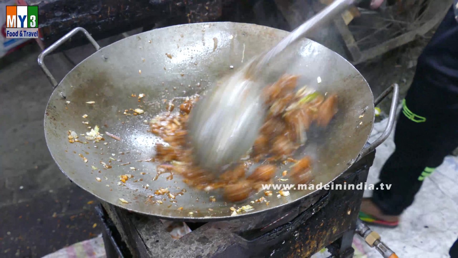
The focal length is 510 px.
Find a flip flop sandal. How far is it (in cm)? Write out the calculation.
Position in the image: (377, 220)
Edges: (358, 215), (397, 225)
Size in the image = √((397 - 358)² + (225 - 215)²) = 40 px
Physical size ≈ 10.7 cm
Distance = focal length · physical size / size in the image = 510 · 10.7 / 40 = 136.4 cm
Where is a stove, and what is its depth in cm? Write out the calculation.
Position in the image: (248, 231)
Edges: (106, 245), (356, 215)
Size in the image = √((356 - 106)² + (245 - 215)²) = 252 px
Physical size ≈ 42.7 cm
Distance = focal length · physical size / size in the image = 510 · 42.7 / 252 = 86.4 cm
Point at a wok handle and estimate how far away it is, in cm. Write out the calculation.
Position in the image: (390, 118)
Edges: (359, 158), (396, 84)
Size in the image = √((396 - 359)² + (158 - 84)²) = 83 px
Physical size ≈ 13.1 cm
Distance = focal length · physical size / size in the image = 510 · 13.1 / 83 = 80.5 cm
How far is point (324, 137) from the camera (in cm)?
88.1
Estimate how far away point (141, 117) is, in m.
0.984
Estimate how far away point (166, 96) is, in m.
1.025
